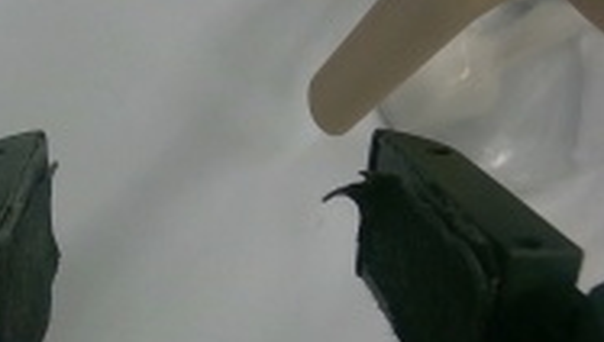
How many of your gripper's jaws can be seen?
Two
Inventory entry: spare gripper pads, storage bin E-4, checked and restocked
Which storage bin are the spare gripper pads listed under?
E-4
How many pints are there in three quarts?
Six pints
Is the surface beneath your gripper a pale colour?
Yes, whitish grey
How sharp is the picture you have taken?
It is rather soft and low in detail, especially across the pale background.
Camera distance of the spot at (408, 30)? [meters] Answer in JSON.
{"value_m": 0.154}
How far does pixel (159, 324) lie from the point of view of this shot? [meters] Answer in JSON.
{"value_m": 0.179}
